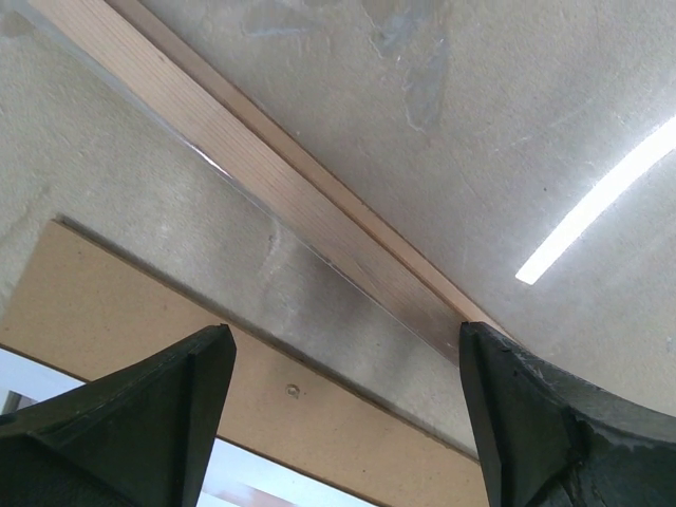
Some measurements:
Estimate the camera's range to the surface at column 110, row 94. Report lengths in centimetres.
about 15.7 centimetres
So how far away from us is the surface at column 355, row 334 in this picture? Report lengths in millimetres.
about 173 millimetres
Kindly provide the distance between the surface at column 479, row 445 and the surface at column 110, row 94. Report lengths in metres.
about 0.164 metres
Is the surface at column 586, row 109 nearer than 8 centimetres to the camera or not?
nope
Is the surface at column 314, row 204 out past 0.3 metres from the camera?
nope
